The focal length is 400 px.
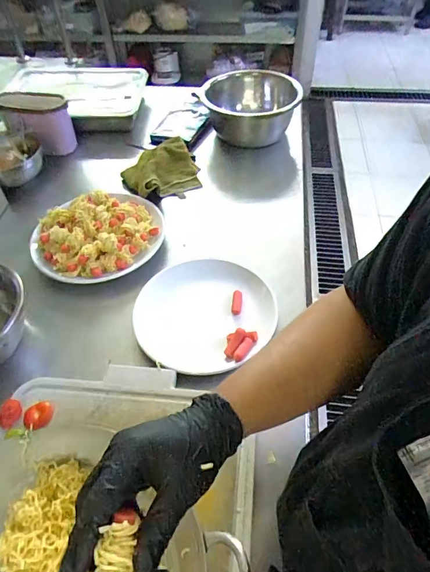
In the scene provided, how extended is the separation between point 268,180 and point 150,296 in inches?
23.10

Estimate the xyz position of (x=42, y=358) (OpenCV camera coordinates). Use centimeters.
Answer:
(-30.9, 13.0, 71.3)

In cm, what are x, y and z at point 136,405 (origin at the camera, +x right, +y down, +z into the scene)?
(-10.8, 16.5, 55.0)

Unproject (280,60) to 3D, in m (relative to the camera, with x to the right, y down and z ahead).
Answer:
(0.353, -1.218, 2.147)

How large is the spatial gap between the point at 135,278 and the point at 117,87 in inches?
30.00

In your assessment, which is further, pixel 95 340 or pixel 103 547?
pixel 95 340

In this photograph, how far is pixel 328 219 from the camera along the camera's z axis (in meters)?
2.125

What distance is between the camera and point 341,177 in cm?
214.1

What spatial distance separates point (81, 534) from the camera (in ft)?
0.826

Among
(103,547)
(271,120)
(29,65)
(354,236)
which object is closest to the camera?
(103,547)

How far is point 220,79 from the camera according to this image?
1.009 m

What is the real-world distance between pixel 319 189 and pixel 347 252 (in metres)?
0.397

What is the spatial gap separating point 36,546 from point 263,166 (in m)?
0.926

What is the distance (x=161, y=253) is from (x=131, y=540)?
1.833 ft

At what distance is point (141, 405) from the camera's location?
551 mm

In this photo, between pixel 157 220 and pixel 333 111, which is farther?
pixel 333 111

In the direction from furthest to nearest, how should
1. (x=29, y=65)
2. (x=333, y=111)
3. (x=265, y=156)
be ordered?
1. (x=333, y=111)
2. (x=29, y=65)
3. (x=265, y=156)

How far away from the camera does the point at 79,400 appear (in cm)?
56.0

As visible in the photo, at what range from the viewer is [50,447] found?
1.570ft

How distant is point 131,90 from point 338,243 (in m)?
1.335

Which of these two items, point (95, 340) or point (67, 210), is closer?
point (95, 340)

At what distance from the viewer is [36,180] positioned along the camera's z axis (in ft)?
3.299

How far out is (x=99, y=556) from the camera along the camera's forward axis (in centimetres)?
24.9
